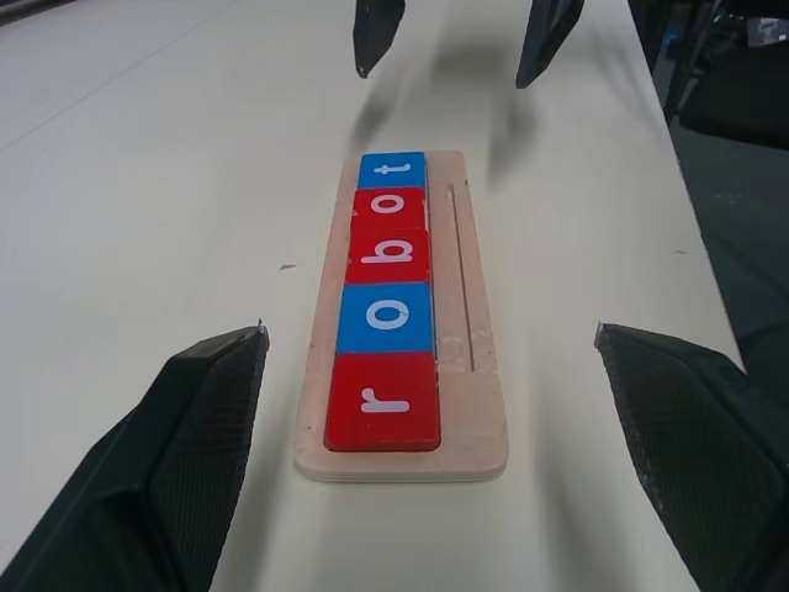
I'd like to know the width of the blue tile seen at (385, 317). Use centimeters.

about 2.7 cm

